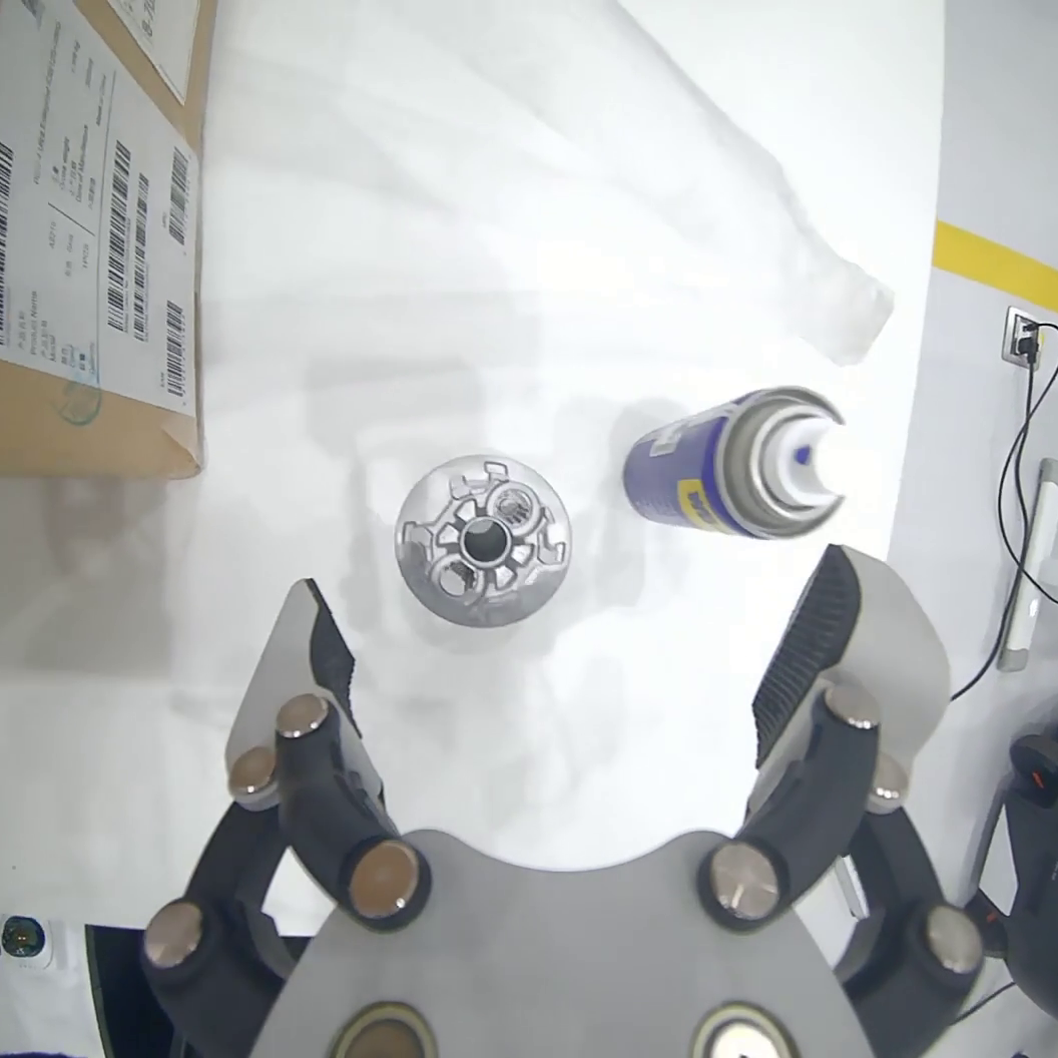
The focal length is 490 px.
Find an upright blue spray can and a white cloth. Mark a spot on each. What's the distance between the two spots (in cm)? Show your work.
Upright blue spray can: at (736, 465), depth ≈ 13.2 cm
White cloth: at (561, 250), depth ≈ 20.5 cm
Gap in the image plane ≈ 11.7 cm
Depth gap = 20.5 − 13.2 = 7.3 cm
Straight-line distance = √(gap in the image plane² + depth gap²) = √(11.7² + 7.3²) = 13.8 cm
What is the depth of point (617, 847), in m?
0.245
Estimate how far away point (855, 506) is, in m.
0.249
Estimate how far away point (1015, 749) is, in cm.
106.7
